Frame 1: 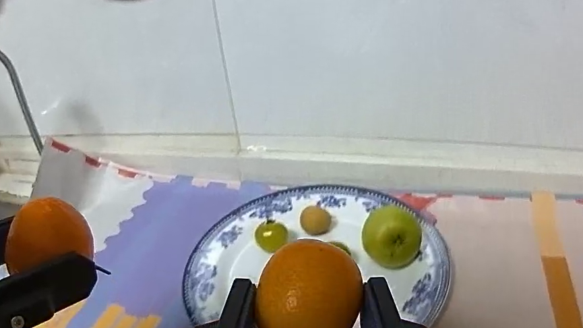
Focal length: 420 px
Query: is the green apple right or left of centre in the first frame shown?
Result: right
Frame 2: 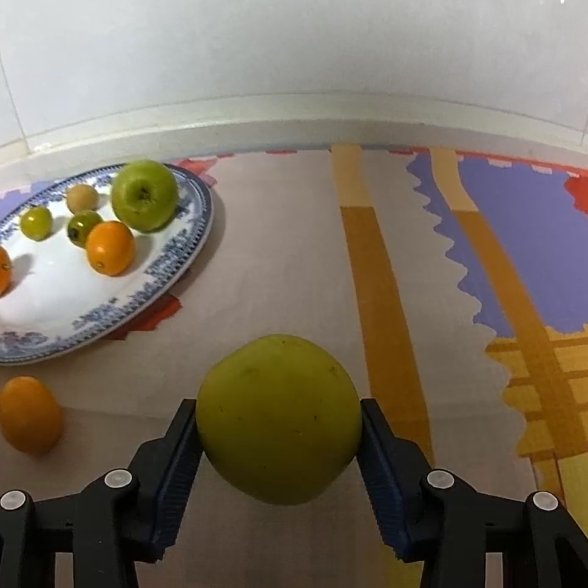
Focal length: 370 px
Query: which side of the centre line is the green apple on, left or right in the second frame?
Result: left
